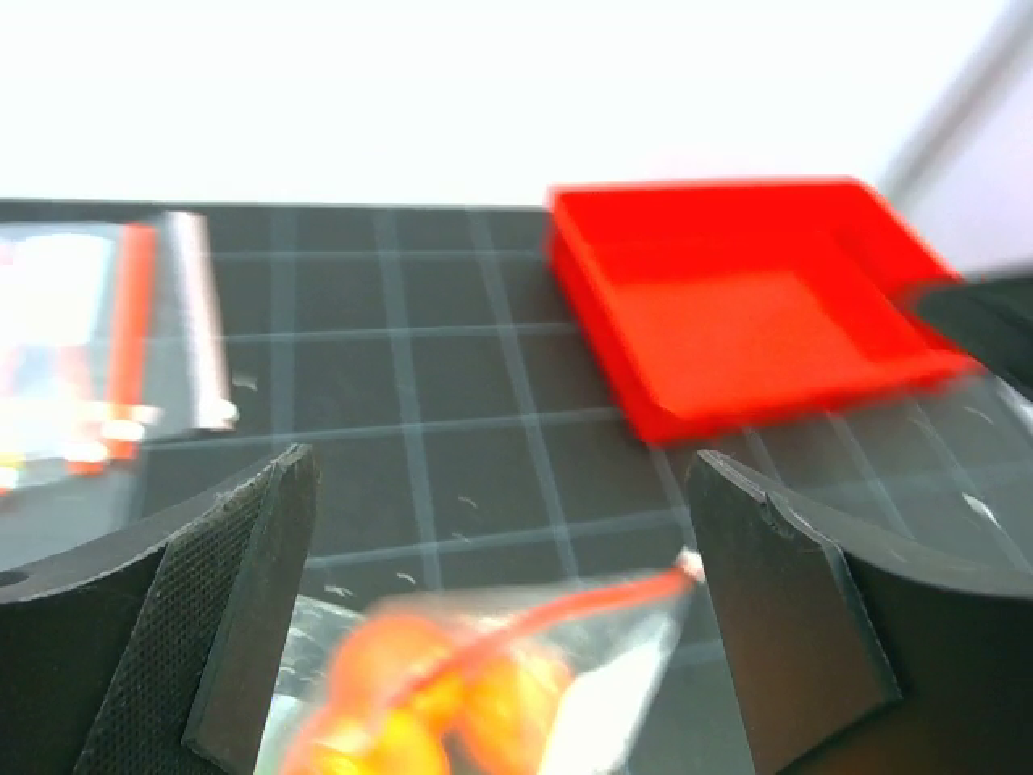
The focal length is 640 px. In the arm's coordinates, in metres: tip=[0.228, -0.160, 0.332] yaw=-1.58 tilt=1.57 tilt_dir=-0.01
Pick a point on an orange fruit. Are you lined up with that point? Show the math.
Orange fruit: pixel (514, 695)
Going straight down, the gripper lands at: (419, 743)
Gap right in the picture: about 0.056 m
Gap up in the picture: about 0.025 m
Picture right, in the arm's axes = (cos(yaw), sin(yaw)) = (cos(-1.58), sin(-1.58)) = (-0.009, -1.000)
Picture up, in the arm's axes = (-sin(yaw), cos(yaw)) = (1.000, -0.009)
Move = gap right * picture right + gap up * picture up = 0.056 * (-0.009, -1.000) + 0.025 * (1.000, -0.009) = (0.024, -0.056) m
Goal = tip + move = (0.228, -0.160) + (0.024, -0.056) = (0.252, -0.216) m
Distance to move = sqrt(0.024^2 + (-0.056)^2) = 0.061 m
Lined up (within 0.02 m)? 0.061 >= 0.02, so no
